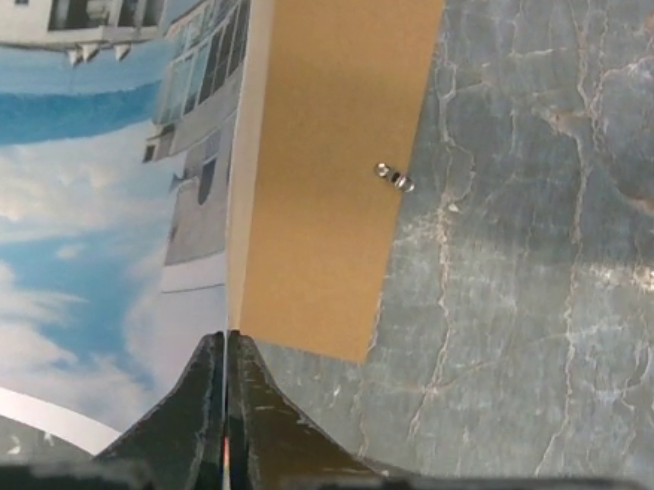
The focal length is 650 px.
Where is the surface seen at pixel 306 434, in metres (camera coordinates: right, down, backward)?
(-0.003, 0.026, -0.089)

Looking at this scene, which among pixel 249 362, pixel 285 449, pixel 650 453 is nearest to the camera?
pixel 285 449

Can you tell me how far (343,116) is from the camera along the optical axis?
1.252 ft

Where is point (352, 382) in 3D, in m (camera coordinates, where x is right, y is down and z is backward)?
(0.013, 0.079, -0.376)

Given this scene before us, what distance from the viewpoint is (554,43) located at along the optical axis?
384 mm

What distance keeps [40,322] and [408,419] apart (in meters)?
0.23

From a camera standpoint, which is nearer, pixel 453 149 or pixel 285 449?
pixel 285 449

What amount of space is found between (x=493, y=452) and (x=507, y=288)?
92 millimetres

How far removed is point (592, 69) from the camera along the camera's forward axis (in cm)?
38.3

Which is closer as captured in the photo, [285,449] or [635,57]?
[285,449]

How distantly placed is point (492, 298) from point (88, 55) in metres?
0.28

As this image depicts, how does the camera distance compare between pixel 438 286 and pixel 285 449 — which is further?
pixel 438 286

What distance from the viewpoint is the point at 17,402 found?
14.90 inches

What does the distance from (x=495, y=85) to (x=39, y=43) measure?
27.5 cm

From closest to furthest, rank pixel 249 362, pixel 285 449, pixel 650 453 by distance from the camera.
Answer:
pixel 285 449
pixel 249 362
pixel 650 453

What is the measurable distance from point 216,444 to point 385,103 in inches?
12.55

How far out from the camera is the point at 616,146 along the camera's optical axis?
38.1 cm

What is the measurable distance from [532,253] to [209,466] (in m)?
0.33

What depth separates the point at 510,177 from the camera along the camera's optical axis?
0.38 m

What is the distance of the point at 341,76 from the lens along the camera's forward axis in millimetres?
383

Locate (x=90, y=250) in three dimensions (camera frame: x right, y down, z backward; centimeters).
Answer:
(-14.7, 0.4, -38.5)

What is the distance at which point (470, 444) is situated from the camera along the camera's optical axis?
14.69 inches

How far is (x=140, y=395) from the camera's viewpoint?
0.37 meters
